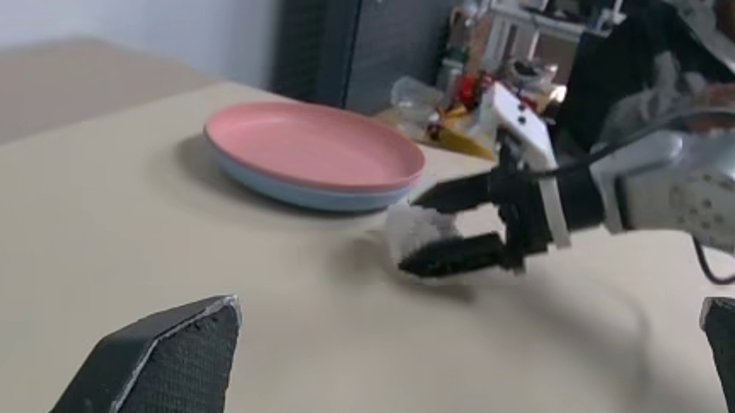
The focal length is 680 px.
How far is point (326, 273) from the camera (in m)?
0.452
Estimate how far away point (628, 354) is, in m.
0.445
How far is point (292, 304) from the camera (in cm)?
41.1
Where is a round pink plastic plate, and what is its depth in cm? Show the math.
Pixel: (324, 147)
Edges: (207, 125), (421, 167)
Apparent size = √((421 − 207)² + (167 − 125)²) = 218 px
Real size ≈ 19.0 cm
Depth = focal length × real size / apparent size = 680 × 19.0 / 218 = 59.3 cm
